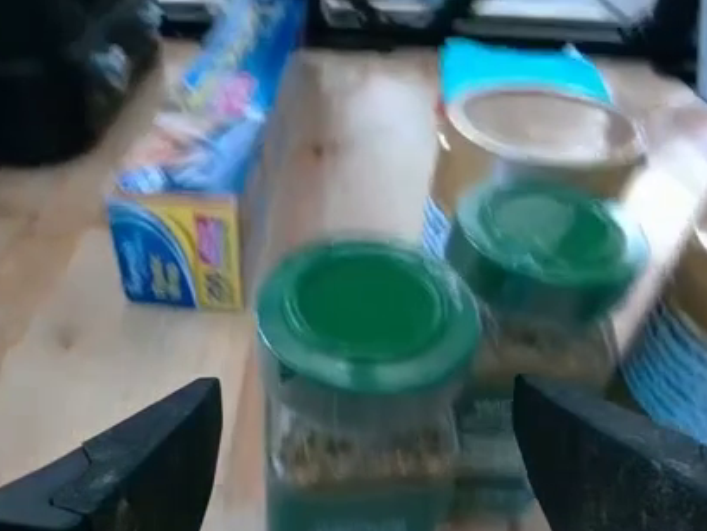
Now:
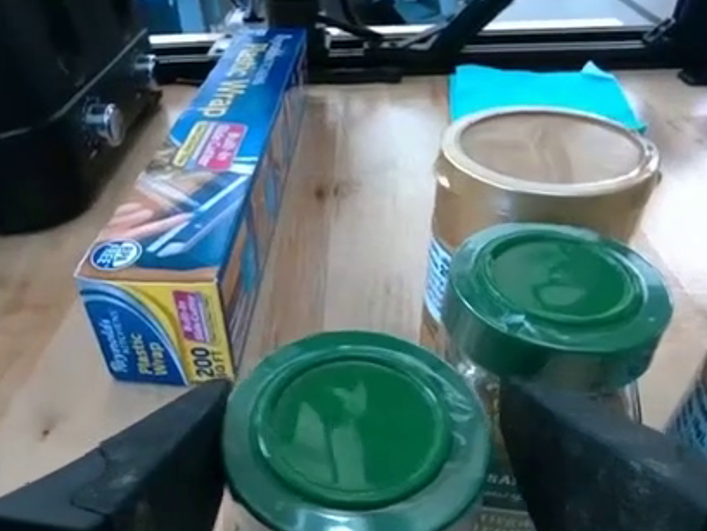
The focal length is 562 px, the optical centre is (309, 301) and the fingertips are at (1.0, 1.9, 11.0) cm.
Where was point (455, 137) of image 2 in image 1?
[460, 108]
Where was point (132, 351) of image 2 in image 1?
[149, 273]
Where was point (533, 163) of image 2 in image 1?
[531, 135]
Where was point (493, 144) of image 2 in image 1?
[494, 116]
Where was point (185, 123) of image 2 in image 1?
[197, 71]
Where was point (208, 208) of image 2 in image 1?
[225, 146]
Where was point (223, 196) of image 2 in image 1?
[239, 138]
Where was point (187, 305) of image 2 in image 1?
[207, 230]
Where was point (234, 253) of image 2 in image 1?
[249, 188]
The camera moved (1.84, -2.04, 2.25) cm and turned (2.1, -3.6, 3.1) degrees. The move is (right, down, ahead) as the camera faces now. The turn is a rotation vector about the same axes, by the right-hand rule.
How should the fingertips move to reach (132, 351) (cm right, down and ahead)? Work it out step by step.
Same point in image 1: (149, 273)
Lens distortion: small
With the camera's turn undone = (149, 273) rotated by (-2.1, 3.6, -3.1) degrees = (186, 301)
Disparity in x = 186 − 132 = 54 px
Pixels from centre = 186 − 309 = -123 px
Depth = (focal length × move right − pixels from centre × move ahead) / disparity = (562 × 1.84 − (-123) × 2.25) / 54 = (1034.08 − (-276.75)) / 54 = 1310.83 / 54 = 24.3 cm
Right of the camera = (x − centre x) × depth / focal length = (132 − 309) × 24.3 / 562 = -7.7 cm
Down from the camera = (y − centre y) × depth / focal length = (351 − 301) × 24.3 / 562 = 2.2 cm
Offset = (right, down, depth) − fingertips = (-7.7, 2.2, 24.3) − (1.0, 1.9, 11.0) = (-8.7, 0.3, 13.3) cm
Between the fingers? no
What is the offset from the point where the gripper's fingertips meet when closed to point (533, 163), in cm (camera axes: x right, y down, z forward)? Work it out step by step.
Same point in image 1: (531, 135)
Lens distortion: small
With the camera's turn undone = (531, 135) rotated by (-2.1, 3.6, -3.1) degrees = (561, 140)
Disparity in x = 561 − 533 = 28 px
Pixels from centre = 561 − 309 = 252 px
Depth = (focal length × move right − pixels from centre × move ahead) / disparity = (562 × 1.84 − 252 × 2.25) / 28 = (1034.08 − 567) / 28 = 467.08 / 28 = 16.7 cm
Right of the camera = (x − centre x) × depth / focal length = (533 − 309) × 16.7 / 562 = 6.7 cm
Down from the camera = (y − centre y) × depth / focal length = (163 − 301) × 16.7 / 562 = -4.1 cm
Offset = (right, down, depth) − fingertips = (6.7, -4.1, 16.7) − (1.0, 1.9, 11.0) = (5.7, -6.0, 5.7) cm
Between the fingers? no
